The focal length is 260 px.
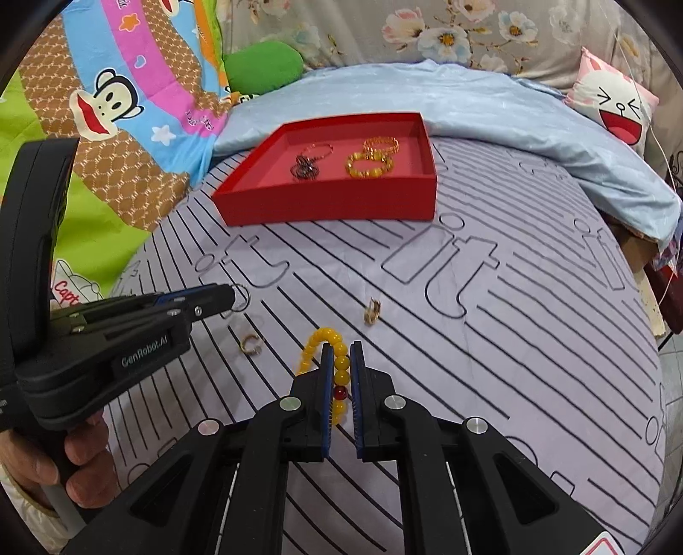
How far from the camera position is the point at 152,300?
0.136 metres

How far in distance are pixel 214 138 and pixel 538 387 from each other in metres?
0.650

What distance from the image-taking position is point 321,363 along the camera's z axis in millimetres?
102

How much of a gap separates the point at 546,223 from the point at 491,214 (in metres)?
0.068

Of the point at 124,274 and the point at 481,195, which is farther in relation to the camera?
the point at 124,274

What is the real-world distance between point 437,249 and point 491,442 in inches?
7.26

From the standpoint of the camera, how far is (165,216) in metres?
0.379

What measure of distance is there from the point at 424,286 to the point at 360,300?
51mm

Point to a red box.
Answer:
(325, 209)

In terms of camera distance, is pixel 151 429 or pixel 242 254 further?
pixel 242 254

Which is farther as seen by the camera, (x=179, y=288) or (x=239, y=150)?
(x=239, y=150)

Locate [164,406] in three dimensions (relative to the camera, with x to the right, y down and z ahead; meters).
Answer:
(-0.148, 0.098, 0.165)

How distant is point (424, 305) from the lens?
0.189 metres

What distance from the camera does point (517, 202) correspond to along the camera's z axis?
0.244m

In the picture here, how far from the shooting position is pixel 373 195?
229mm

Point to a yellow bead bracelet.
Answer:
(342, 366)

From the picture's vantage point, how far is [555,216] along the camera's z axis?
222mm

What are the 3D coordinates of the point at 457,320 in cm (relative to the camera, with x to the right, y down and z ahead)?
(8.2, 2.4, 17.6)

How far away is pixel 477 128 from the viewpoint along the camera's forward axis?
1.089 ft
